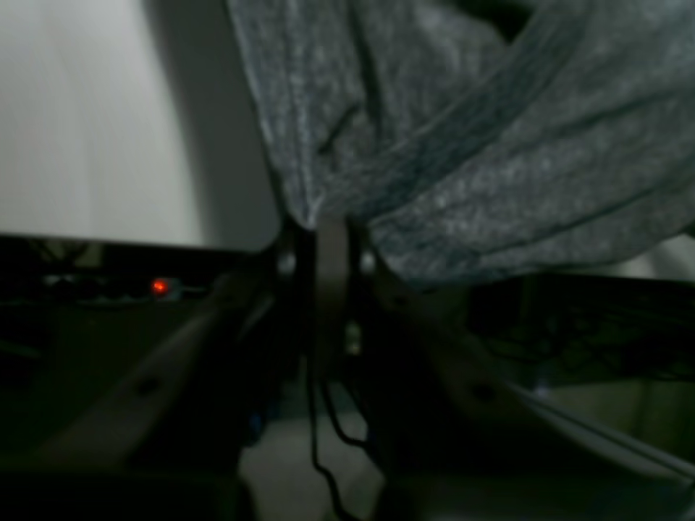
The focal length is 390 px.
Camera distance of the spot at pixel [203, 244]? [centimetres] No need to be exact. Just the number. 13
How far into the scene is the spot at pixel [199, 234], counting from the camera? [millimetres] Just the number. 128
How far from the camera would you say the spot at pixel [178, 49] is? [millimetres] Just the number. 119
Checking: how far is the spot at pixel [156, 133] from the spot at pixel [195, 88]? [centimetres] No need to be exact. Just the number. 2
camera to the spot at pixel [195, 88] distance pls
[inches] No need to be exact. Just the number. 5
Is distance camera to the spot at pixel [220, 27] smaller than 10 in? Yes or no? yes
